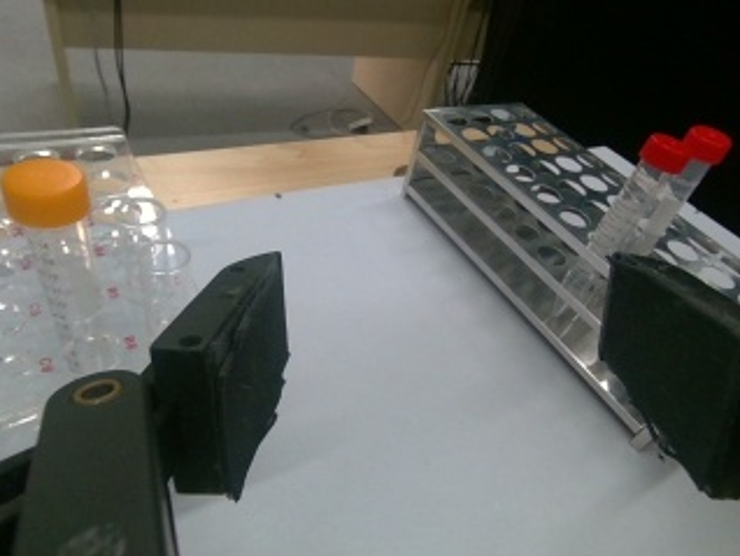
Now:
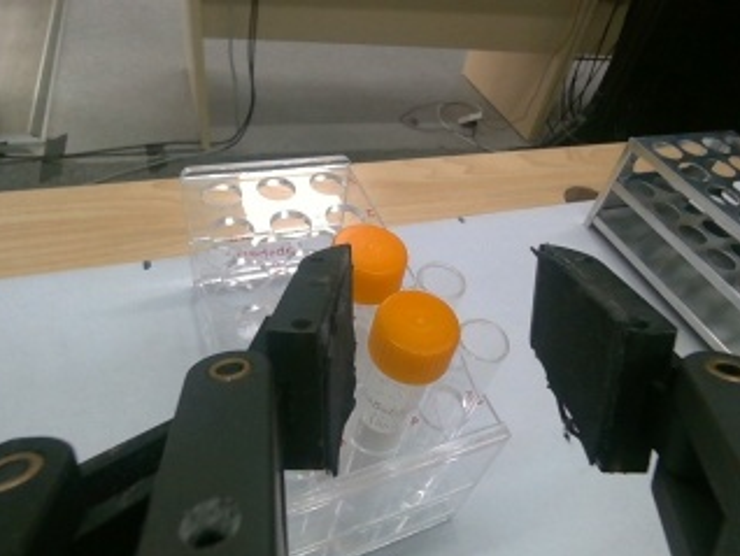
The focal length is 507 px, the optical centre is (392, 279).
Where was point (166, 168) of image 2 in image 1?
hidden
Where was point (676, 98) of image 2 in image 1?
[539, 95]
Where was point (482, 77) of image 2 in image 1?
[371, 85]
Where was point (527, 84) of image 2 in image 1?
[411, 89]
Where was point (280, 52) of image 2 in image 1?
[161, 63]
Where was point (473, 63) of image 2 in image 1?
[361, 71]
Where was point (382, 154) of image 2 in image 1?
hidden
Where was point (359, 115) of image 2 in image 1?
[248, 124]
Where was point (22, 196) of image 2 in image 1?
out of view
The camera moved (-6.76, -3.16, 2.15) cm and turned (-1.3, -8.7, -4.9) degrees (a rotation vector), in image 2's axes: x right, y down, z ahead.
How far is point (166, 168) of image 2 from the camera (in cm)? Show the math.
In image 1: hidden, so can't triangulate
Depth ~ 142.3 cm
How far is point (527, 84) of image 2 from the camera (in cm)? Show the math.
In image 1: (411, 89)
Lens distortion: small
Without the rotation = (411, 89) rotated by (1.3, 8.7, 4.9) degrees = (507, 78)
Parallax in x = 507 - 527 = -20 px
Pixels from centre = 507 - 392 = 115 px
Depth = (focal length * move right - pixels from centre * move ahead) / parallax = (507 * (-6.76) - 115 * 2.15) / (-20) = (-3427.32 - 247.25) / (-20) = -3674.57 / (-20) = 183.7 cm
